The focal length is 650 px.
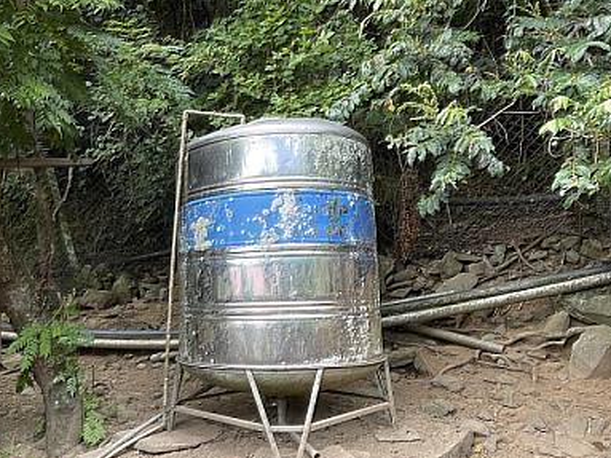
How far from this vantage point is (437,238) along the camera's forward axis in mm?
7604

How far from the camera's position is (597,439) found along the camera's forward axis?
15.5ft

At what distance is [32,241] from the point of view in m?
8.81

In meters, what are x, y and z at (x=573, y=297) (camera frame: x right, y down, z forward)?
(2.25, 0.60, 5.98)

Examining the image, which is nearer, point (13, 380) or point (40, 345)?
point (40, 345)

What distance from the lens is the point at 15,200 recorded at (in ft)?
29.8

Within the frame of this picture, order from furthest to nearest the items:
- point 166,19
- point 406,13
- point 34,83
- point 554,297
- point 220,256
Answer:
1. point 166,19
2. point 554,297
3. point 406,13
4. point 220,256
5. point 34,83

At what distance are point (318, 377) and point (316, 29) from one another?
3.05 meters

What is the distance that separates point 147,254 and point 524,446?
5.69 meters

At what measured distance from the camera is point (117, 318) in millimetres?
7610

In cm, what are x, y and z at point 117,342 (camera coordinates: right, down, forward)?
(-194, 116, 646)

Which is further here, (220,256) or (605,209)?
(605,209)

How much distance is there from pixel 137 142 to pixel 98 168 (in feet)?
4.54

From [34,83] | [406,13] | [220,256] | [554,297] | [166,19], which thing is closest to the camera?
[34,83]

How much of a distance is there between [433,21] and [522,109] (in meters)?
1.63

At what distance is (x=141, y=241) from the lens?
352 inches

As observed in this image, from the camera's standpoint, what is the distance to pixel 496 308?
248 inches

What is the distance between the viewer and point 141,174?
8.47 metres

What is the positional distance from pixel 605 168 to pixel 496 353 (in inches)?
98.0

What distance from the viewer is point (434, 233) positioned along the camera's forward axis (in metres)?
7.63

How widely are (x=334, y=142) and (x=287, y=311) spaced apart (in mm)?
1056

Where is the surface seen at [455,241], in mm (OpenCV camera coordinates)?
(1610, 148, 7537)

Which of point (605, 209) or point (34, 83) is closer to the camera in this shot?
point (34, 83)
